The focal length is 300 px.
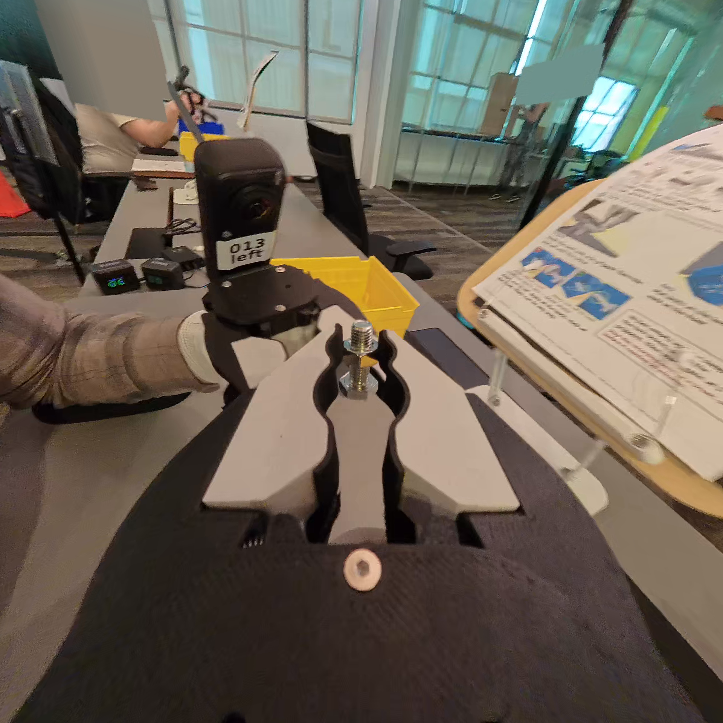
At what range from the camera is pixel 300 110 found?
4.31 metres

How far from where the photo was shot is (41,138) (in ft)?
4.03

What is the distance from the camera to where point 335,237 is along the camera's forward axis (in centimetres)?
114.4

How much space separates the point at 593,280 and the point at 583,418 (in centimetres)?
15.3

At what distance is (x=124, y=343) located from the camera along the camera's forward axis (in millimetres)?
325

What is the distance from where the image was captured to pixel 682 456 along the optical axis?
23.3cm

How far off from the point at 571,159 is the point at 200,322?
6.66 meters

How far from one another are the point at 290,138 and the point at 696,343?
538.7cm

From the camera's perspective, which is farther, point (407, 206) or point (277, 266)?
point (407, 206)

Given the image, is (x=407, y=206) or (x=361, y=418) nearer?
(x=361, y=418)

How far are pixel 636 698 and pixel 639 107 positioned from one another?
23.050ft

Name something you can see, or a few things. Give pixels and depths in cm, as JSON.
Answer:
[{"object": "upright bolt", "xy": [359, 362], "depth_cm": 14.1}]

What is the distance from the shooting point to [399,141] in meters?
4.68

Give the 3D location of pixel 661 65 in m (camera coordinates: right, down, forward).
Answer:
(4.066, -4.015, 4.113)

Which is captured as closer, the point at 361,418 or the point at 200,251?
the point at 361,418

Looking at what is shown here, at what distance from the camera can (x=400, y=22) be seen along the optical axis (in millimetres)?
3889

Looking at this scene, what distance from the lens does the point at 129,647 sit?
41 millimetres

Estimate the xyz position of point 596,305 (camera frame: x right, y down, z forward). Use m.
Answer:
(0.244, -0.058, 0.314)
